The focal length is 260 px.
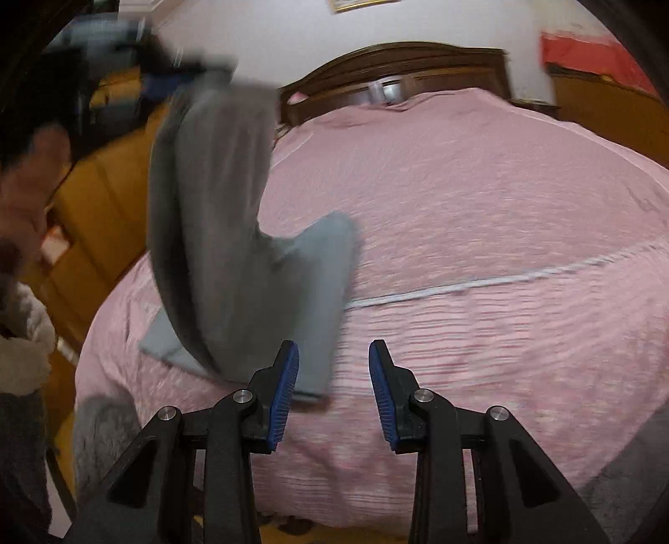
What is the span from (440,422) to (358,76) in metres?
2.74

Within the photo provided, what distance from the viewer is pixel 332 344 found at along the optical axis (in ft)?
0.78

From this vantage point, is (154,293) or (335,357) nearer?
(335,357)

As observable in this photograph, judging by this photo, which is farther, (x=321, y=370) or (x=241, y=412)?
(x=321, y=370)

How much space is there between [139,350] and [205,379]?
197 millimetres

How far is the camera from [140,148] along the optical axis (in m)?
1.53

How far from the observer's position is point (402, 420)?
0.07 meters

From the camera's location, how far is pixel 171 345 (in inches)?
11.81

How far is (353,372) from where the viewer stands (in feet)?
0.71

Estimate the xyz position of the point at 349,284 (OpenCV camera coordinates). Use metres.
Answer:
(0.019, 0.001, 0.291)

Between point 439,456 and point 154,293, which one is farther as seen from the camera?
point 154,293

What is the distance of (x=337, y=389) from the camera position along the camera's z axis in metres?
0.21

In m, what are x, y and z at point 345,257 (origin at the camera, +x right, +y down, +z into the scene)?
(0.017, -0.033, 0.315)

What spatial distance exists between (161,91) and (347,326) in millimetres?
272

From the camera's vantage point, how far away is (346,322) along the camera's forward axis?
0.852 feet

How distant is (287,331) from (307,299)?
0.04 m

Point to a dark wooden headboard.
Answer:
(397,63)

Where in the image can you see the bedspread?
(481,209)

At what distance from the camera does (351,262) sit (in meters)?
0.31
